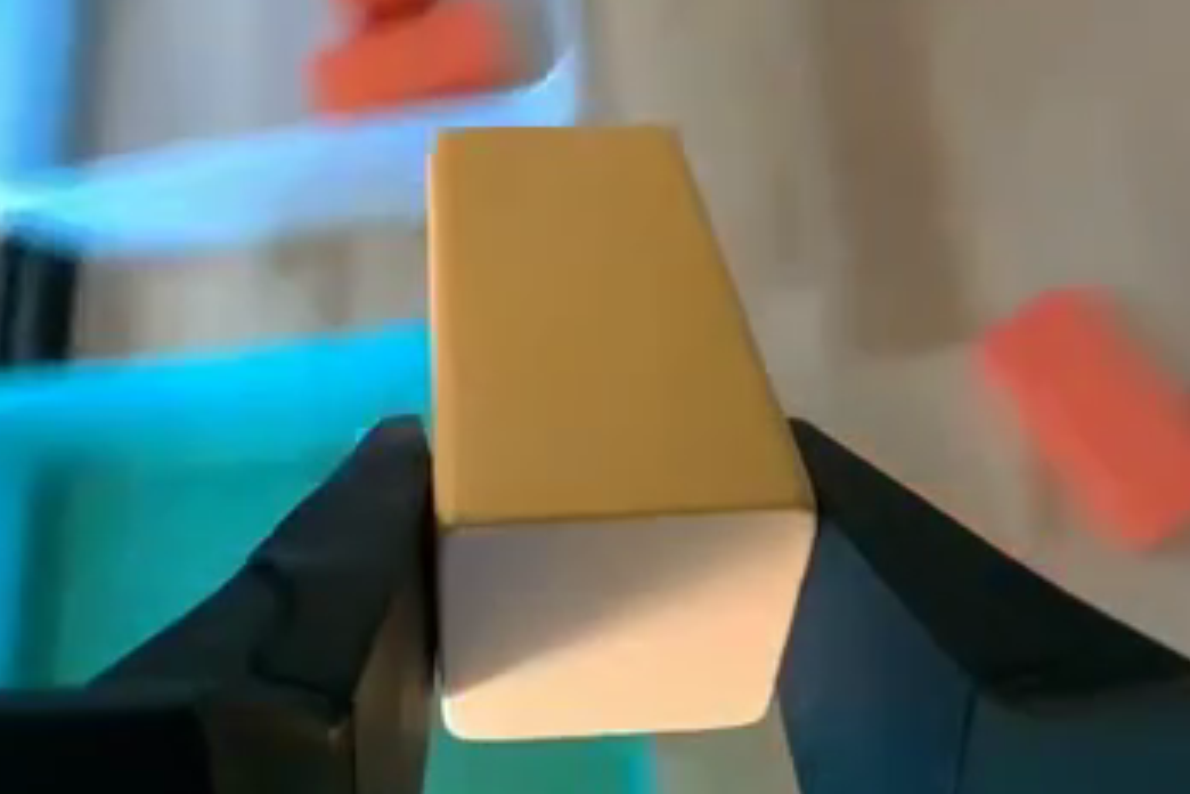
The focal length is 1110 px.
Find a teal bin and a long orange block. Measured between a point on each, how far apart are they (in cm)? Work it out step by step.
Teal bin: at (138, 532), depth ≈ 32.8 cm
Long orange block: at (593, 330), depth ≈ 10.2 cm
Gap in the image plane ≈ 13.5 cm
Depth gap = 32.8 - 10.2 = 22.6 cm
Total distance = √(gap in the image plane² + depth gap²) = √(13.5² + 22.6²) = 26.3 cm
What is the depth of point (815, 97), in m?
0.33
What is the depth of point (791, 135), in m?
0.32
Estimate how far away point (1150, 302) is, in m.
0.28
